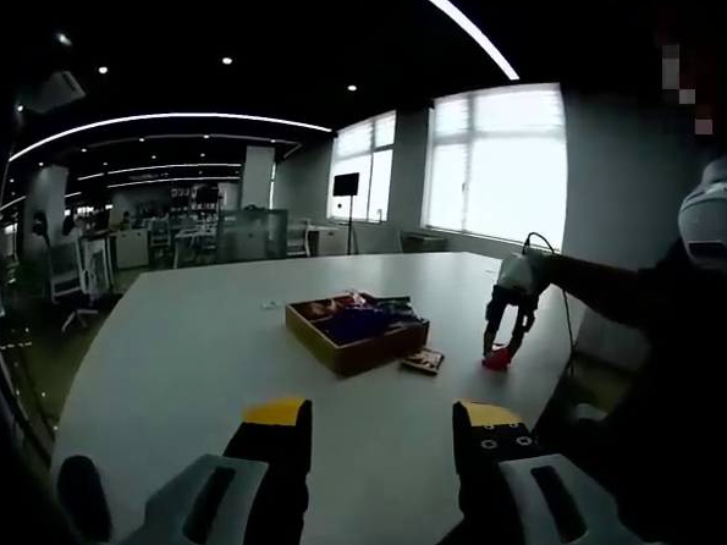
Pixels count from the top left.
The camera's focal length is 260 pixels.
<question>What's the camera depth reading for the surface at (376, 484)? Measure in m. Use a full sentence.</question>
<answer>Relative to the camera, the surface at (376, 484) sits at a depth of 0.17 m.</answer>
<question>How far off is the surface at (374, 496) from whoever took this picture? Measure in m. Use a full sentence.</question>
<answer>In camera coordinates, the surface at (374, 496) has a depth of 0.16 m.</answer>
<question>Which of the surface at (164, 258) and the surface at (518, 323) is at the front, depth-wise? Use a full sentence.</question>
<answer>When the surface at (164, 258) and the surface at (518, 323) are compared by distance to the camera, the closer is the surface at (518, 323).</answer>
